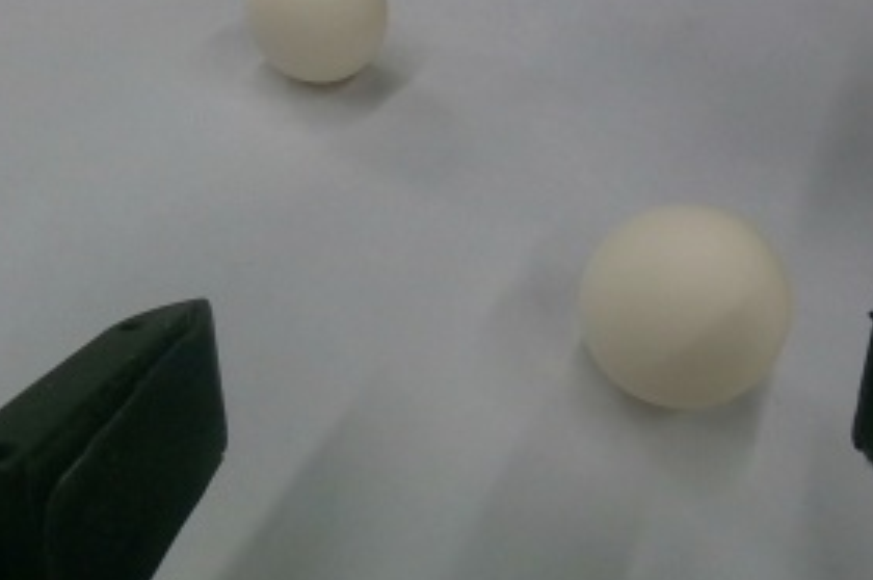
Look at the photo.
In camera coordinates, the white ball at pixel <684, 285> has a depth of 11.8 cm.
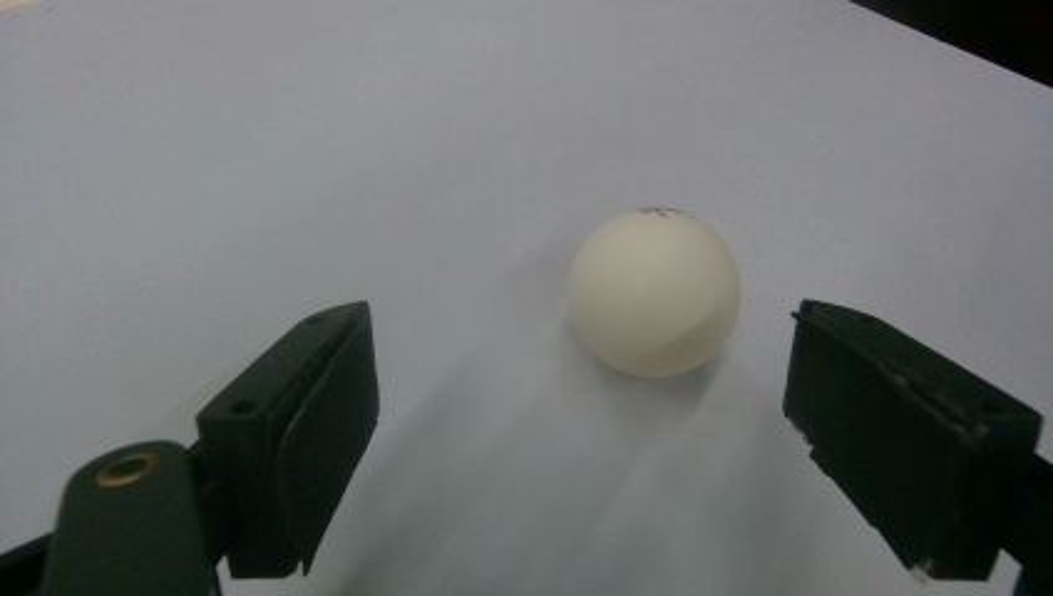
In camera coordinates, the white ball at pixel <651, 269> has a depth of 11.3 cm.
